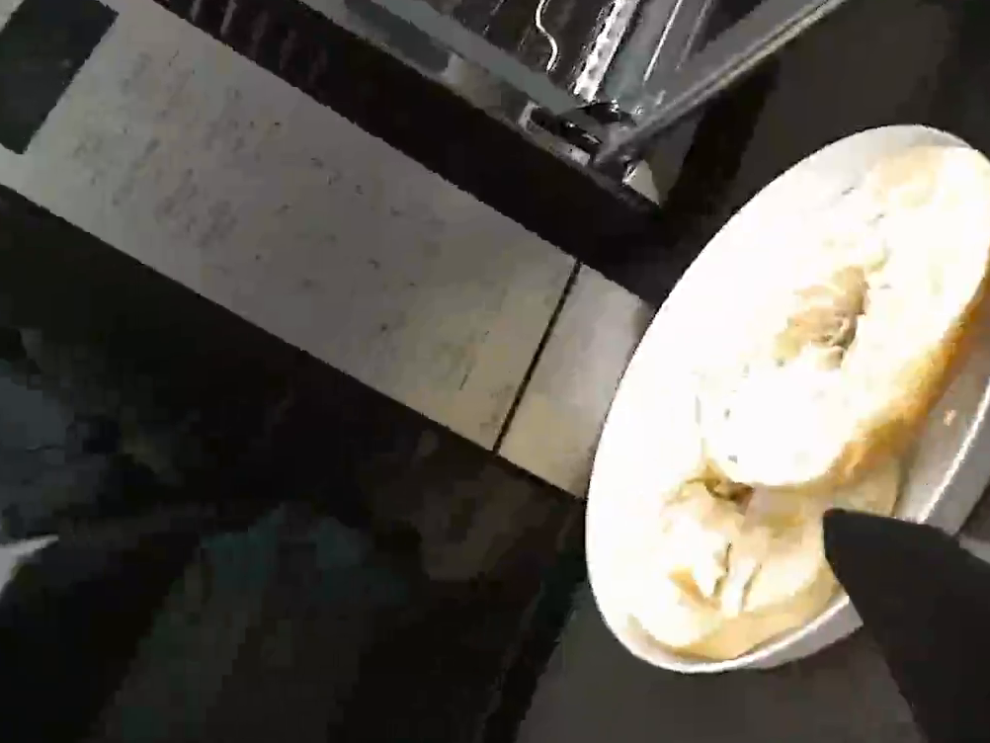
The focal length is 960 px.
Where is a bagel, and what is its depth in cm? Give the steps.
Location: (837, 371)
Edges: (753, 488), (979, 153)
Size in pixels = sqrt((979 - 753)^2 + (488 - 153)^2) = 404 px
Actual size: about 10.5 cm
Distance from the camera = focal length * actual size / size in pixels = 960 * 10.5 / 404 = 25.0 cm
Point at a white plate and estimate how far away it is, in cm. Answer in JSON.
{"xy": [959, 446], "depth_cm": 22.0}
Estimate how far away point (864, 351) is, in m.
0.237
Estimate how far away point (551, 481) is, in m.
0.366
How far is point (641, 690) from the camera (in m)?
0.302
